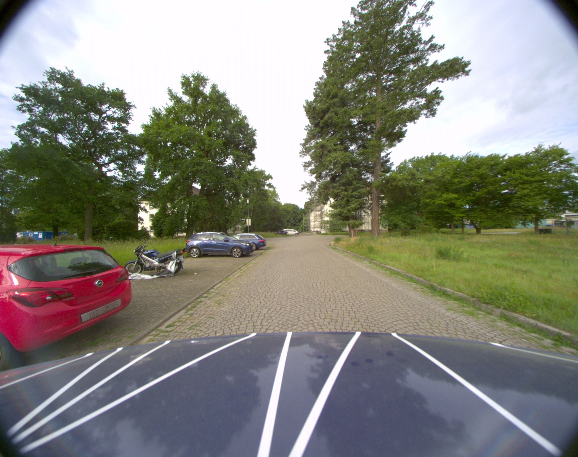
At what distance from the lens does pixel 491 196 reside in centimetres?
2621

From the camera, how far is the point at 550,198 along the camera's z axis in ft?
66.8

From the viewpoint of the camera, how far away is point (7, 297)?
2.36 metres

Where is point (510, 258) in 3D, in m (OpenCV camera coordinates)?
(8.87, 1.11, 8.17)

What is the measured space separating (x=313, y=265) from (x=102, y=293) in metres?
7.63

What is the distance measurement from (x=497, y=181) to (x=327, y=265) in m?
27.5

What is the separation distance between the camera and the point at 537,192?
834 inches

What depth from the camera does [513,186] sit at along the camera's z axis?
22.0 metres

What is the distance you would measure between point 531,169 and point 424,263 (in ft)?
87.1

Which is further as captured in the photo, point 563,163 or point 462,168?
point 462,168

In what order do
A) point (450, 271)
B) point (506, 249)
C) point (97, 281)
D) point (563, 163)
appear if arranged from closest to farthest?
point (97, 281) < point (450, 271) < point (506, 249) < point (563, 163)

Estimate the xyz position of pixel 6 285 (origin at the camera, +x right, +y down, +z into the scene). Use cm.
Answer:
(-337, 64, 241)

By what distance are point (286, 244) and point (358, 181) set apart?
11.7 metres

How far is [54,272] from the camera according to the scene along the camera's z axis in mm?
2836

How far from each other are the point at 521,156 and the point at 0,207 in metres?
68.3

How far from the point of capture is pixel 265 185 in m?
67.7

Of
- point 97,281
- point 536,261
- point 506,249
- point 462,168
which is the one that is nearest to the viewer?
point 97,281

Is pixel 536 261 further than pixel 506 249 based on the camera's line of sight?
No

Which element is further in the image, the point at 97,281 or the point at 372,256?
the point at 372,256

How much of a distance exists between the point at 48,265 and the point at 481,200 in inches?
1563

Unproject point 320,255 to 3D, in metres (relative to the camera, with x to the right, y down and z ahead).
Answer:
(2.05, 1.61, 13.50)

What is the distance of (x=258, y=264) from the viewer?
10.6m

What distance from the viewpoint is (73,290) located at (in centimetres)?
285
